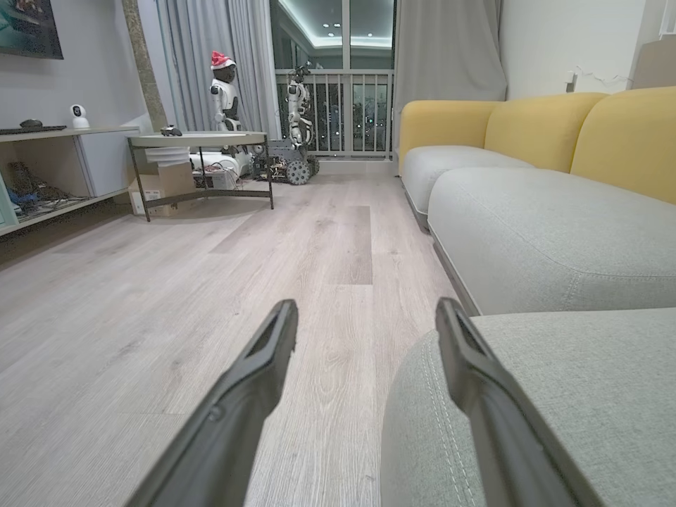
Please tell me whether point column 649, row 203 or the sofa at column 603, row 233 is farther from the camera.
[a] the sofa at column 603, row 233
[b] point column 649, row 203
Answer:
b
